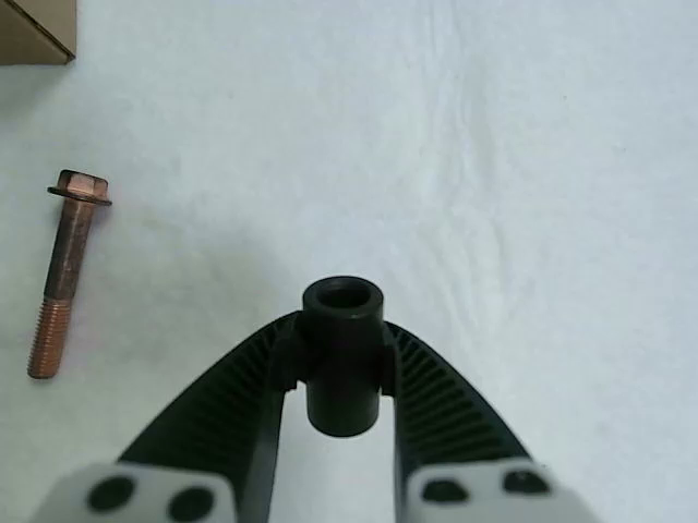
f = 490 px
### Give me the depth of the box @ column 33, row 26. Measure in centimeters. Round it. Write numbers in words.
Sixteen centimetres.

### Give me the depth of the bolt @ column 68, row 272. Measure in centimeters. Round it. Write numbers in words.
Eighteen centimetres.

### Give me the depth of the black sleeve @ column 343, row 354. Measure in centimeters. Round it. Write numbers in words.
Twelve centimetres.

